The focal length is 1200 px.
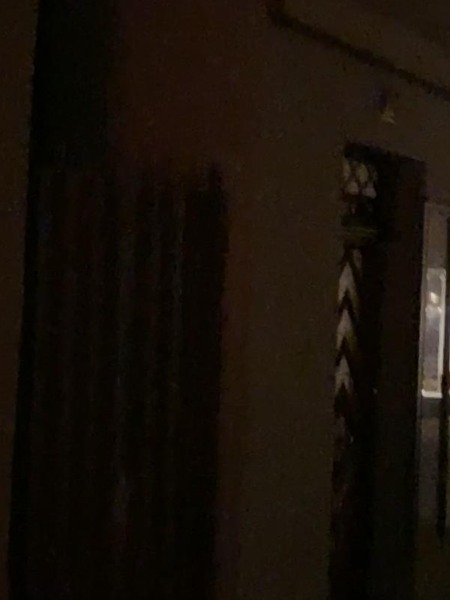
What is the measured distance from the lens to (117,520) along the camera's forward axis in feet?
13.6

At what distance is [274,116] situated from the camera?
472 cm

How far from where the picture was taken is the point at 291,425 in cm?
492

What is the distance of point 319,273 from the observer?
4.97m

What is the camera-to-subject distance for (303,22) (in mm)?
4727

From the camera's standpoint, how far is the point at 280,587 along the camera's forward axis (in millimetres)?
4913
